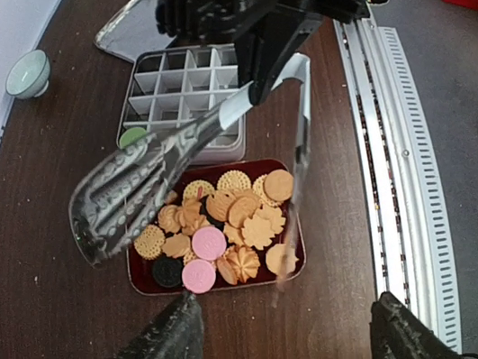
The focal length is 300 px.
Projected onto the approach axis, the distance from the fingertips to the red tray seen at [142, 281] comes to 18.7cm.
In this image, the tan cookie seen at [148, 243] sits on the gripper's left.
Looking down the gripper's axis, the fingertips are behind the tan cookie seen at [148, 243] by 22.4cm.
Seen from the wrist camera, the red tray seen at [142, 281] is offset from the fingertips by 19.3cm left.
